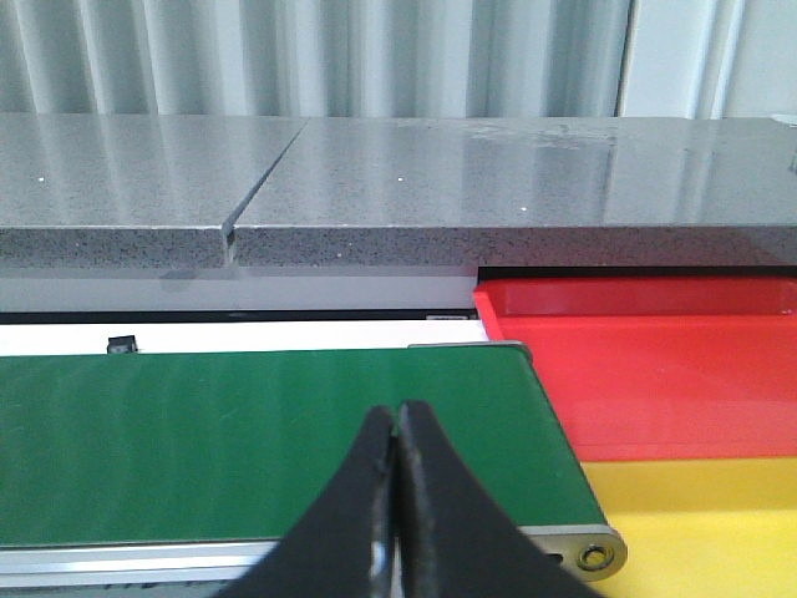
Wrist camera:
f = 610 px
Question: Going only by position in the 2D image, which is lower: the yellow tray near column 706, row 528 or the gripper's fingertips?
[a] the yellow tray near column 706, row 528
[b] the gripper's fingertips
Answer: [a] the yellow tray near column 706, row 528

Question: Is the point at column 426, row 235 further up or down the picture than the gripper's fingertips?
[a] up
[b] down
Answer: [a] up

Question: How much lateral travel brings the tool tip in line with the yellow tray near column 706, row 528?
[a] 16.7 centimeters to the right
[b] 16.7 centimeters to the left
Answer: [a] 16.7 centimeters to the right

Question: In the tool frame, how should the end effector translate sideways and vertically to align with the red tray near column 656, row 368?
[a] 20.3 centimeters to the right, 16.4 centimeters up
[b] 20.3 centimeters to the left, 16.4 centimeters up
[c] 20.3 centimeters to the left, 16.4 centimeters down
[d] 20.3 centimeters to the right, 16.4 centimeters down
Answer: [d] 20.3 centimeters to the right, 16.4 centimeters down

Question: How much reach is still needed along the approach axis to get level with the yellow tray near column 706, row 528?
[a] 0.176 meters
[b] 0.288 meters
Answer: [a] 0.176 meters

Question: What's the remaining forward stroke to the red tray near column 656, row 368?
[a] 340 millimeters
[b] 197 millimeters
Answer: [a] 340 millimeters

